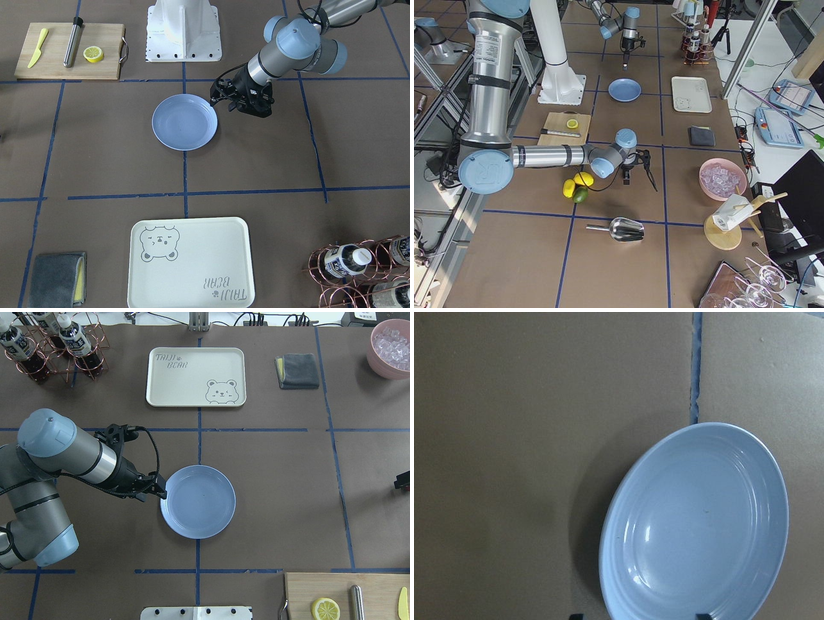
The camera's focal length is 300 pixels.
Measured from the camera, the surface at (646, 442) is 244 mm away.
Measured from the camera, the surface at (723, 608) is 283 mm away.
Measured from the camera, the plate seen at (696, 524) is 271 mm away.
